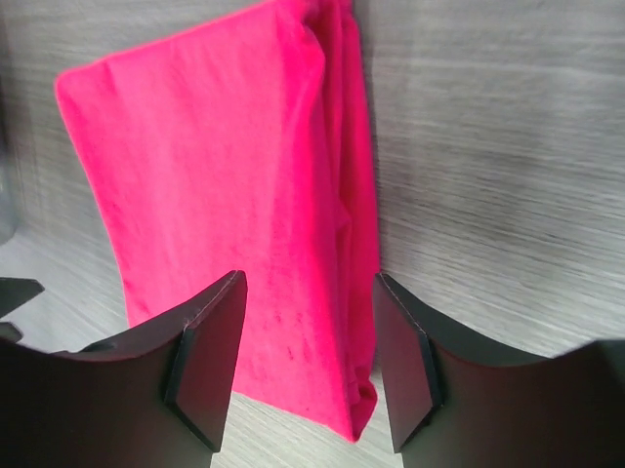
**Euclidean distance, fingertips → the red cloth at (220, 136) (cm)? Digits only.**
10.1

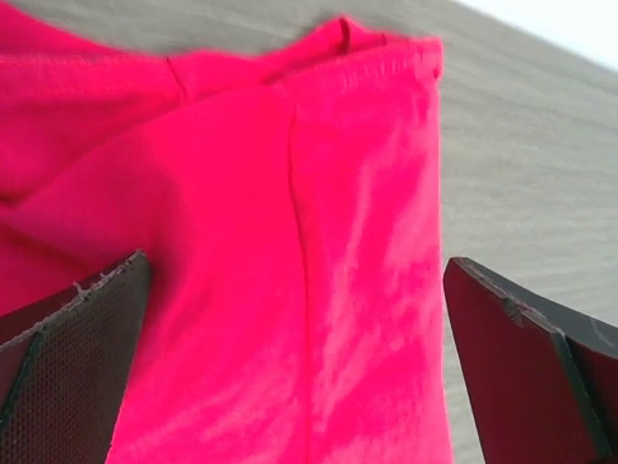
**Euclidean distance, fingertips → the red cloth at (273, 179) (cm)? Digits only.**
3.6

